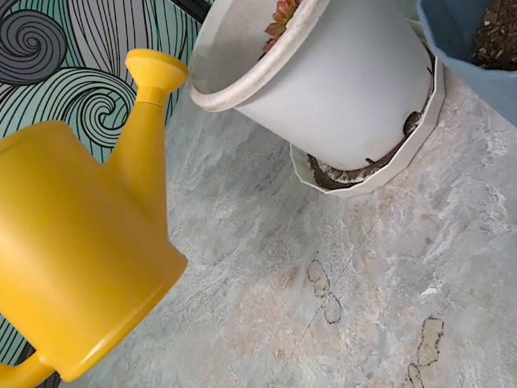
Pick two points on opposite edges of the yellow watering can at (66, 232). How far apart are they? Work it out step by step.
Physical size ≈ 12.1 cm
Edge pixels: (2, 140), (132, 327)
Size in pixels = √((132 − 2)² + (327 − 140)²) = 228 px
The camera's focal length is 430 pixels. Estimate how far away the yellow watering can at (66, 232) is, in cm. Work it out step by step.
Depth = focal length × physical size / size in pixels = 430 × 12.1 / 228 = 22.8 cm
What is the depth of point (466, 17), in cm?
21.9
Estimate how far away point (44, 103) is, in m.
0.664
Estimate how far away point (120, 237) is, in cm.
25.6
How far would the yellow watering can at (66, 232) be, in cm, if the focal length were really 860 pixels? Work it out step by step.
Depth = focal length × physical size / size in pixels = 860 × 12.1 / 228 = 45.6 cm
